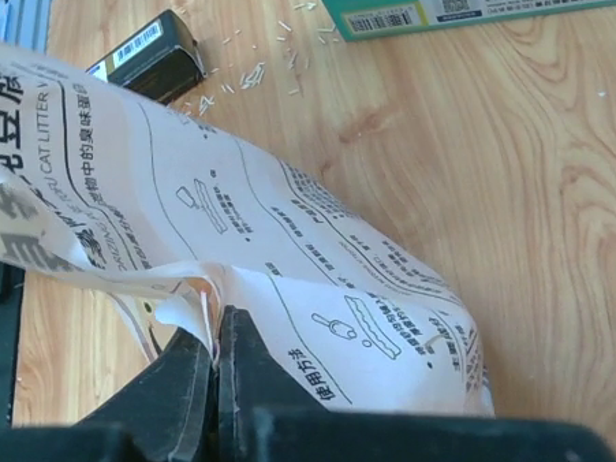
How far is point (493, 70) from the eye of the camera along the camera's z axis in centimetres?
33.4

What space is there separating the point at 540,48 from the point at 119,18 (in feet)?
1.190

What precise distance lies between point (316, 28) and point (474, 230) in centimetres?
18.8

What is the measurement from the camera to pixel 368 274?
213 mm

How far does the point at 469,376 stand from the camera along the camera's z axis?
0.185 metres

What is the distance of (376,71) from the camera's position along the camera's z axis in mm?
368

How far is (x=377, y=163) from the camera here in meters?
0.341

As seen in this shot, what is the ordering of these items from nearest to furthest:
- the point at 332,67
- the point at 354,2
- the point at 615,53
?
the point at 615,53 → the point at 354,2 → the point at 332,67

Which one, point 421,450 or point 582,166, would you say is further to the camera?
point 582,166

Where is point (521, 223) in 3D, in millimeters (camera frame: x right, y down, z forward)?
(98, -3, 294)

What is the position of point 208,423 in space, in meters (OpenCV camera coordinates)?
(-0.015, 0.028, 0.083)

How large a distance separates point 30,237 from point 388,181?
236 mm

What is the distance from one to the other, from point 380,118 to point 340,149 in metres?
0.028

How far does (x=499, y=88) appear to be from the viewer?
32.8 cm

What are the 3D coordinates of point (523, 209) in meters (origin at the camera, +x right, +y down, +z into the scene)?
(0.100, -0.010, 0.296)

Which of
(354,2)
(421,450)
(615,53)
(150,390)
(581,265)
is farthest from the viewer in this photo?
(354,2)

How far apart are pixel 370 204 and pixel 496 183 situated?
2.50 inches

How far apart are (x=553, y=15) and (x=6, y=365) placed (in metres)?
0.413

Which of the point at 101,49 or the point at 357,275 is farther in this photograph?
the point at 101,49

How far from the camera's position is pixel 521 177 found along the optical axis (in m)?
0.304

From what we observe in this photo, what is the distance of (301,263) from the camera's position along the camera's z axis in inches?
7.76

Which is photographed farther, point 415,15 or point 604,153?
point 415,15

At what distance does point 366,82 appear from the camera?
368mm
